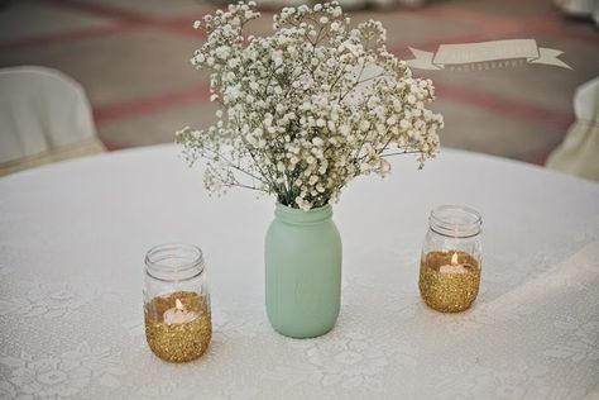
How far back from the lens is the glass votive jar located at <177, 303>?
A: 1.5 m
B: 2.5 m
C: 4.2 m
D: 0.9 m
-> A
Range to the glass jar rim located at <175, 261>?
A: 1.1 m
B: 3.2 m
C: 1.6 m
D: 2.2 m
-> C
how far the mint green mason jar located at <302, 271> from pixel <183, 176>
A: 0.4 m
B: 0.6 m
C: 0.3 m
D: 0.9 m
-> B
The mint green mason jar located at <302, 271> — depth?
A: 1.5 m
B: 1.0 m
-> A
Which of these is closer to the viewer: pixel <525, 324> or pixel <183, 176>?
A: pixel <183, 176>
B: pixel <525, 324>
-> B
